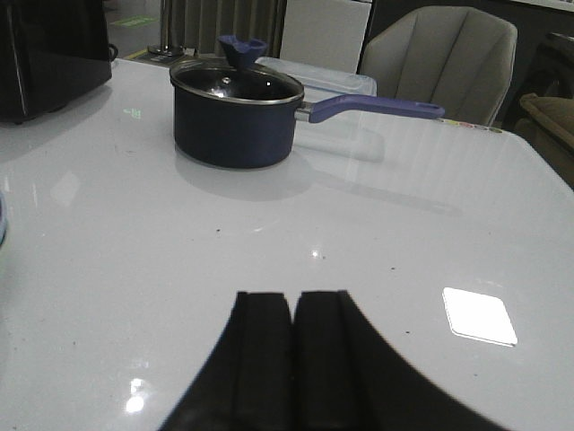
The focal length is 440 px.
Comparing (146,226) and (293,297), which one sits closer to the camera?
(293,297)

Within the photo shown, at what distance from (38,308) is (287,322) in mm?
290

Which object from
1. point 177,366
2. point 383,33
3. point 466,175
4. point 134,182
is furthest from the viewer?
point 383,33

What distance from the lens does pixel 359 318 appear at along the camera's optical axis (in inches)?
3.88

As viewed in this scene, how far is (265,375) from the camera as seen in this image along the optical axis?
8.1 cm

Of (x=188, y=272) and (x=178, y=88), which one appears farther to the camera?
(x=178, y=88)

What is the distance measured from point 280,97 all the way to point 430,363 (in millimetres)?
374

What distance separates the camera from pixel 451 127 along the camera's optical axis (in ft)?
2.730

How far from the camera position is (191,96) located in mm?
516

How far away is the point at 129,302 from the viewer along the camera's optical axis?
0.339 m

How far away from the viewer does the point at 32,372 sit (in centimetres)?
27.8

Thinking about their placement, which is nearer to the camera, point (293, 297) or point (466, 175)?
point (293, 297)

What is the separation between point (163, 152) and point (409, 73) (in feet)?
4.009

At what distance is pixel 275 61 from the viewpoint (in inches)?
29.63

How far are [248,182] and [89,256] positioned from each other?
21.0 cm

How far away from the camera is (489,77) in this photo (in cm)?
136.0

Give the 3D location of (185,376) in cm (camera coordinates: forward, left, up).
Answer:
(29.1, 6.5, -11.2)

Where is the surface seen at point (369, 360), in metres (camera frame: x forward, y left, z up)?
(0.084, -0.016, -0.030)

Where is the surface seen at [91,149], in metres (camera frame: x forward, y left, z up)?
(0.543, 0.235, 0.068)

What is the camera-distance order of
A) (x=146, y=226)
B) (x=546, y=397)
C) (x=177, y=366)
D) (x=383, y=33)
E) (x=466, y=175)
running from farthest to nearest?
(x=383, y=33), (x=466, y=175), (x=146, y=226), (x=546, y=397), (x=177, y=366)

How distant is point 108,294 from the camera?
0.343 m

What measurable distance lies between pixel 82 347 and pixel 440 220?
0.401 m

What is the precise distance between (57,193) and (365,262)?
12.45 inches
